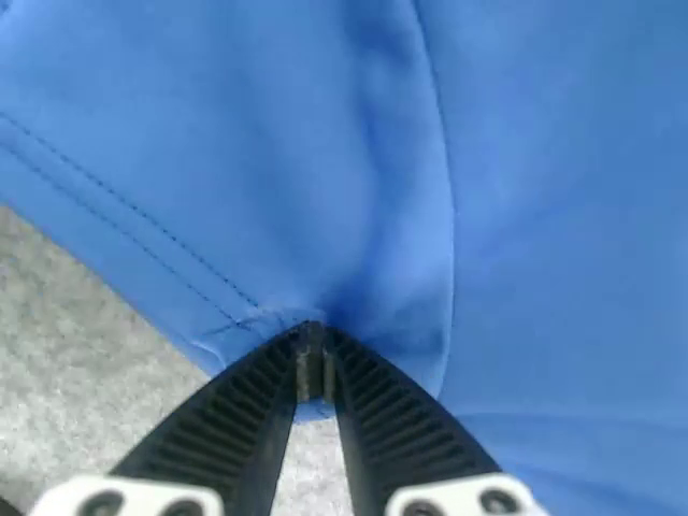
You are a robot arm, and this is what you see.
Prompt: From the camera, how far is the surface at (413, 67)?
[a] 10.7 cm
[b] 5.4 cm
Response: [a]

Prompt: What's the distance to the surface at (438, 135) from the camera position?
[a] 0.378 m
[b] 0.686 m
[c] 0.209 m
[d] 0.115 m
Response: [d]

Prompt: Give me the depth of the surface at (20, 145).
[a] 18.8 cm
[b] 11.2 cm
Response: [b]

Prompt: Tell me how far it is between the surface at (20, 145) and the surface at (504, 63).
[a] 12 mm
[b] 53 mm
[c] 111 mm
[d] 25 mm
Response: [c]

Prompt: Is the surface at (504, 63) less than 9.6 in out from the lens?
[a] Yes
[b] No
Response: [a]

